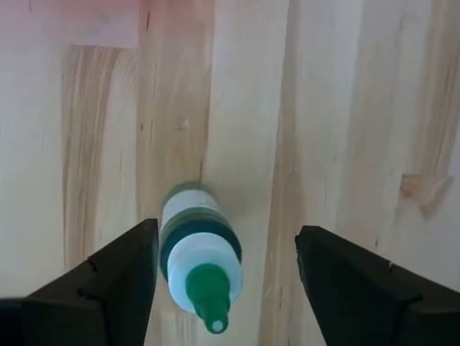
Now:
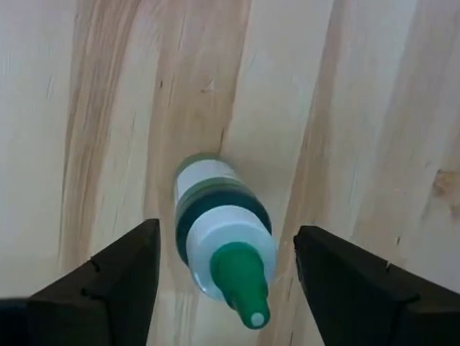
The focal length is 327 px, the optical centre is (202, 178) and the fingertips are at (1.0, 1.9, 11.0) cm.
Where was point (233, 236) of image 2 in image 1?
[205, 258]
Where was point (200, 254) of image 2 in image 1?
[178, 273]
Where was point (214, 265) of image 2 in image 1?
[189, 282]
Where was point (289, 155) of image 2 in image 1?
[264, 176]
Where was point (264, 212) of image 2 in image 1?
[233, 234]
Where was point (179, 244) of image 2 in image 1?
[162, 264]
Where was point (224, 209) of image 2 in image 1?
[198, 236]
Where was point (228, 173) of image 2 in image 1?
[206, 200]
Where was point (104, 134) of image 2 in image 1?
[96, 175]
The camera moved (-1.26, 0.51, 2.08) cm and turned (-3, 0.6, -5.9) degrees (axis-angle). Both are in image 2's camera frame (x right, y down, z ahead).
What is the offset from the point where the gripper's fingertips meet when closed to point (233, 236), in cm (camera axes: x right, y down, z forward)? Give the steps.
Same point in image 1: (205, 258)
Lens distortion: small
Corrected for the turn = (205, 258) rotated by (3, -0.6, 5.9) degrees = (194, 240)
Shift in x = 194 - 233 = -39 px
Pixels from centre = 194 - 202 = -8 px
Depth = (focal length * move right - pixels from centre * move ahead) / shift = (327 * (-1.26) - (-8) * 2.08) / (-39) = (-412.02 - (-16.64)) / (-39) = -395.38 / (-39) = 10.1 cm
Right of the camera = (x - centre x) * depth / focal length = (233 - 202) * 10.1 / 327 = 1.0 cm
Down from the camera = (y - centre y) * depth / focal length = (236 - 178) * 10.1 / 327 = 1.8 cm
From the fingertips = (right, down, depth) - fingertips = (1.0, 1.8, 10.1) - (1.0, 1.9, 11.0) = (0.0, -0.1, -0.9) cm
Is that point where the fingertips would close? yes
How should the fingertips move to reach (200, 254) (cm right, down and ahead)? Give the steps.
Same point in image 1: (178, 273)
Lens distortion: small
Corrected for the turn = (178, 273) rotated by (3, -0.6, 5.9) degrees = (166, 252)
Shift in x = 166 - 200 = -34 px
Pixels from centre = 166 - 202 = -36 px
Depth = (focal length * move right - pixels from centre * move ahead) / shift = (327 * (-1.26) - (-36) * 2.08) / (-34) = (-412.02 - (-74.88)) / (-34) = -337.14 / (-34) = 9.9 cm
Right of the camera = (x - centre x) * depth / focal length = (200 - 202) * 9.9 / 327 = -0.1 cm
Down from the camera = (y - centre y) * depth / focal length = (254 - 178) * 9.9 / 327 = 2.3 cm
From the fingertips = (right, down, depth) - fingertips = (-0.1, 2.3, 9.9) - (1.0, 1.9, 11.0) = (-1.1, 0.4, -1.1) cm
Is that point where the fingertips would close? yes
